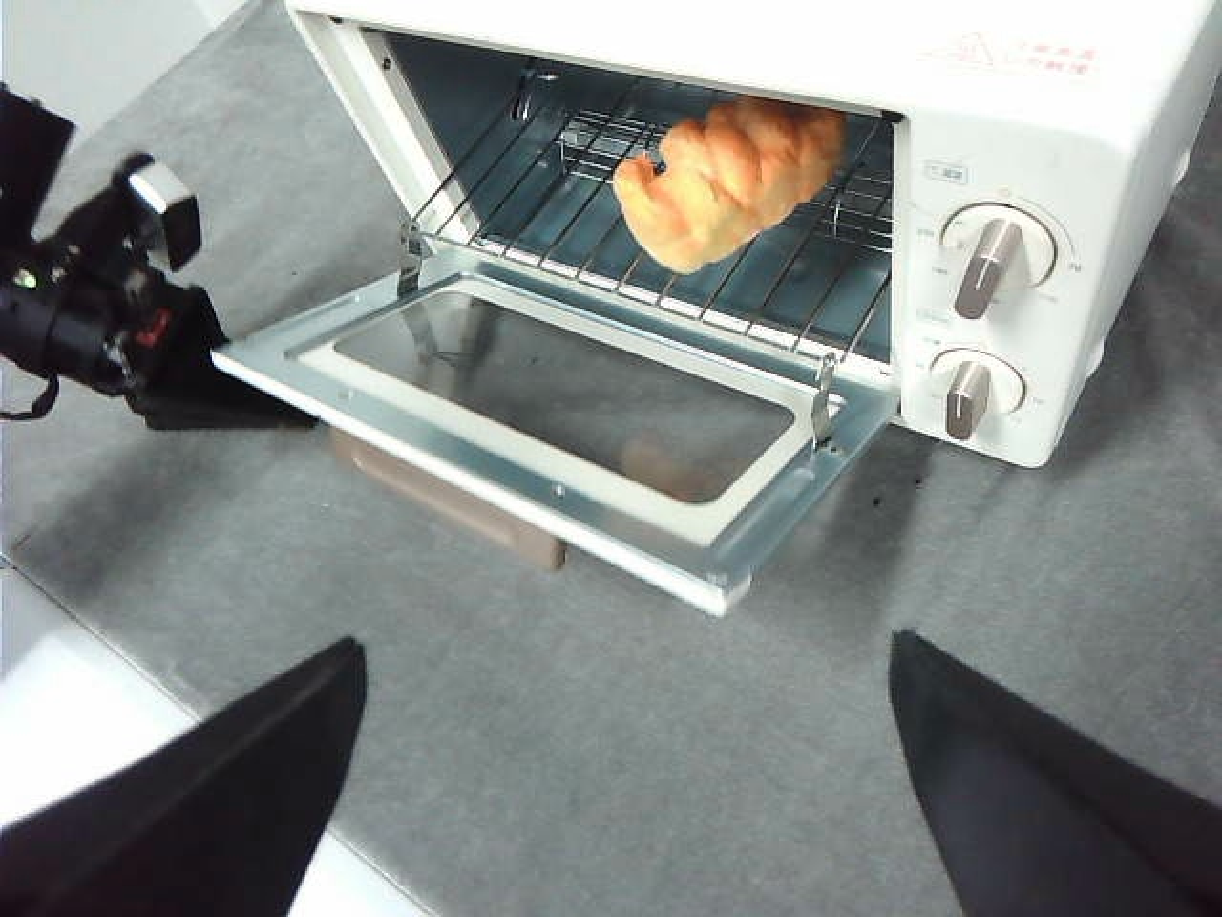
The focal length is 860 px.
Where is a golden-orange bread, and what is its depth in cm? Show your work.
Pixel: (745, 167)
Opposite edges: (705, 123), (770, 226)
Size in the image = √((770 - 705)² + (226 - 123)²) = 122 px
Physical size ≈ 5.2 cm
Distance from the camera = focal length × physical size / size in the image = 860 × 5.2 / 122 = 36.7 cm
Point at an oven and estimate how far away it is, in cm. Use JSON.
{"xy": [646, 411], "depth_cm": 47.7}
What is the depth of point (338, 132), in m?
0.70
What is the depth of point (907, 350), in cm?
35.6
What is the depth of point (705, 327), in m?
0.46
